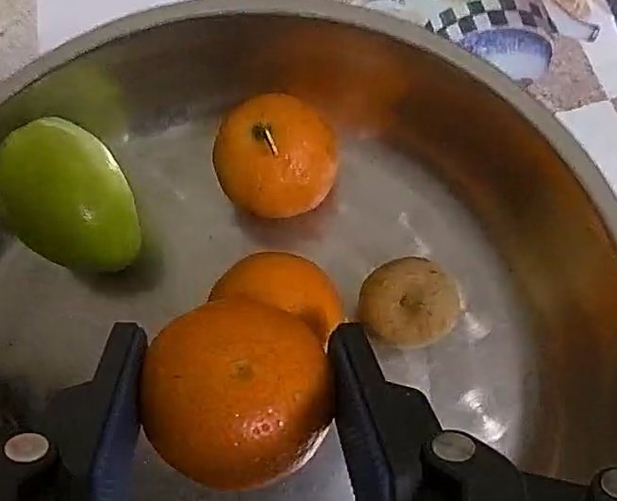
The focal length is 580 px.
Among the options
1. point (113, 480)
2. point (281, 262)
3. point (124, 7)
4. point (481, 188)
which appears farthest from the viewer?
point (124, 7)

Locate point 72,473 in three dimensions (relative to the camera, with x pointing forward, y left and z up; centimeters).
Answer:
(7.5, 3.3, -3.3)

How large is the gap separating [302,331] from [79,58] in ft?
0.373

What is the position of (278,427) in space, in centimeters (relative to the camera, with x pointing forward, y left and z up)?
(10.2, 0.5, -3.2)

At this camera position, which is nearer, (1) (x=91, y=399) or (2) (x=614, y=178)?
(1) (x=91, y=399)

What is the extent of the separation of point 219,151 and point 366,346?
7.6 cm

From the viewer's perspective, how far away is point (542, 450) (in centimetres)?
14.9

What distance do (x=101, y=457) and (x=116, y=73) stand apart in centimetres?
12.9

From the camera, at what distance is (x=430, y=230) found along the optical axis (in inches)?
6.75

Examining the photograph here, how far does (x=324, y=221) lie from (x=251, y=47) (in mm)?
58

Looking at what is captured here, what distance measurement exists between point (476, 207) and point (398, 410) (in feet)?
0.295

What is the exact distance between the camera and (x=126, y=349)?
0.353ft

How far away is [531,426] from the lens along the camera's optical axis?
152mm

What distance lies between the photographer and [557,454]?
0.481 feet

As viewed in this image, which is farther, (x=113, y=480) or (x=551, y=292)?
(x=551, y=292)

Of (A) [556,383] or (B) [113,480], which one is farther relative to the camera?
(A) [556,383]

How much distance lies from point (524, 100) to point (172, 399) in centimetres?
11.9

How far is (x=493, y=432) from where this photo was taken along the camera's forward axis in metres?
0.154

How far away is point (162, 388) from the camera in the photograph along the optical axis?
0.340 feet

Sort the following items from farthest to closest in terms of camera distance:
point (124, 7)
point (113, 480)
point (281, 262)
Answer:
1. point (124, 7)
2. point (281, 262)
3. point (113, 480)

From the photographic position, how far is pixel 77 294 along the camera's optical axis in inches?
6.79

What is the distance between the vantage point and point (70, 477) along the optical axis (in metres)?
0.074

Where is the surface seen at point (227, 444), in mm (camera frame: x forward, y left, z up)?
(100, 14, -35)
